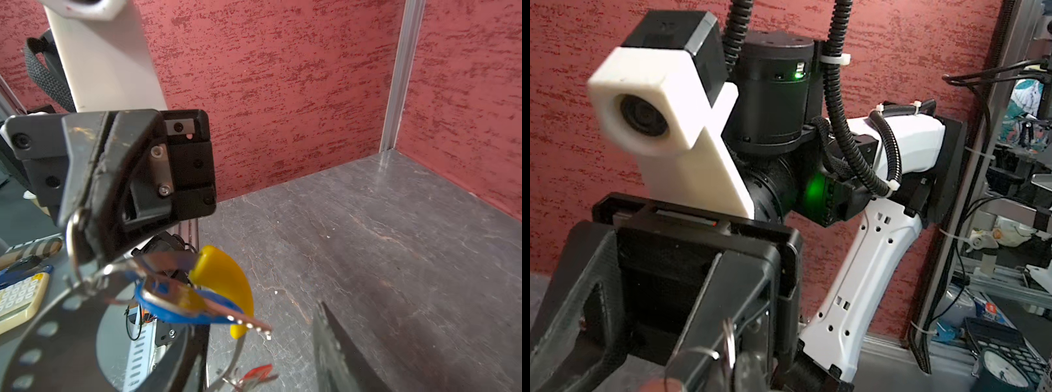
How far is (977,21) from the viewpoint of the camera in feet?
2.327

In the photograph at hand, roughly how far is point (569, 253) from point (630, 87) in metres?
0.077

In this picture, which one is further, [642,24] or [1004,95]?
[1004,95]

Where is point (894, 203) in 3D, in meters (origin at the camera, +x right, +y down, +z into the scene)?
(0.119, 0.005, 0.517)

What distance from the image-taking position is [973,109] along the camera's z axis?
29.61 inches

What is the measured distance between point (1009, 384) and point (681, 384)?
0.747 meters

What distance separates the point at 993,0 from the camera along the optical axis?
2.296 ft

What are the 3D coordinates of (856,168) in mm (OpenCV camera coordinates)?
(37, -17, 253)

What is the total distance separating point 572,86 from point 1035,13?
2.588 feet

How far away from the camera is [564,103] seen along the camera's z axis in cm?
70.4

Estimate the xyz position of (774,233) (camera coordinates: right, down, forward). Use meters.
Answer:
(-0.009, 0.015, 0.188)

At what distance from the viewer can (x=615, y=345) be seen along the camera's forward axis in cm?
18.8

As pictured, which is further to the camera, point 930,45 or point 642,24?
point 930,45

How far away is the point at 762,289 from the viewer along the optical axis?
0.520 ft

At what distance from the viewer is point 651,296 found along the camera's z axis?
0.191 meters

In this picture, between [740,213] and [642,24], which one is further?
[740,213]

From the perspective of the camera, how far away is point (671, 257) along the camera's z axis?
0.175 metres

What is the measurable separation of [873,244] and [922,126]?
5.54 inches

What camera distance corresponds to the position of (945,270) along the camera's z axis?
80.5cm

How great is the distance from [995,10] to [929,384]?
59.5cm

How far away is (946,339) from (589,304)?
2.825ft

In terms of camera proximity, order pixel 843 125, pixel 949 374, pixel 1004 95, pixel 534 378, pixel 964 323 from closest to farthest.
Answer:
pixel 534 378 → pixel 843 125 → pixel 1004 95 → pixel 949 374 → pixel 964 323

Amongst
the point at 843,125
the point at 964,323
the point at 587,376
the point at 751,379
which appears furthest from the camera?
the point at 964,323
